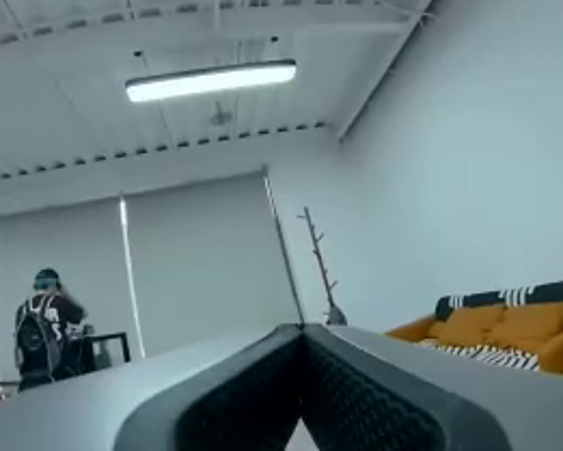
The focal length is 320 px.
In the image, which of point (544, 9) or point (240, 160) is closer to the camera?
point (544, 9)

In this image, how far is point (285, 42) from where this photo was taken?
219.6 cm

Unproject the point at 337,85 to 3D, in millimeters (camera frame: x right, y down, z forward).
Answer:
(548, -1360, 2933)

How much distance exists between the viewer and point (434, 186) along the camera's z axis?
253.1cm

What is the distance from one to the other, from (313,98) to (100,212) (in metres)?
2.598

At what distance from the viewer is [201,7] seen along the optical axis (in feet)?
5.605

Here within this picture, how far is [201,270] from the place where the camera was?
3.461 metres

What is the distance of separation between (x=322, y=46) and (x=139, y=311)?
123.07 inches

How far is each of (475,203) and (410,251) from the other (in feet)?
3.401

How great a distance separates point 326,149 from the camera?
3689 millimetres

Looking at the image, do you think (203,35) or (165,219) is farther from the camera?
(165,219)

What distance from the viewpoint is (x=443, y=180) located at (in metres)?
2.409

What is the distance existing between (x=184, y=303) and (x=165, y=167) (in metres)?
1.463

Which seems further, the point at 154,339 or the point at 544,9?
the point at 154,339

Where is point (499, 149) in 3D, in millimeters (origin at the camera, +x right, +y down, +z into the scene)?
(1400, -440, 1797)

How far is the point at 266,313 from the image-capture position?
3.513 meters

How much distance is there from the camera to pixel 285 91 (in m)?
2.895

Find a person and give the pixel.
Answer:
(44, 326)
